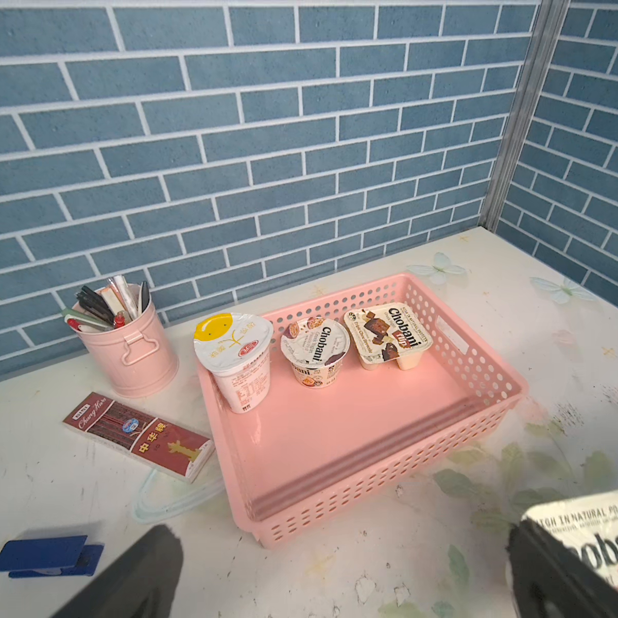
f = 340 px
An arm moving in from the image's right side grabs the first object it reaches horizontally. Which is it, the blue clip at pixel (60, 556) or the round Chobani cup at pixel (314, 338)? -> the round Chobani cup
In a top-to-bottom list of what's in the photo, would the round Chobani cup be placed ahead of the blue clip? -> yes
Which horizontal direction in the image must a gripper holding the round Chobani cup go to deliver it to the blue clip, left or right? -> left
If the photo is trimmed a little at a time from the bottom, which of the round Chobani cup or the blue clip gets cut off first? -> the blue clip
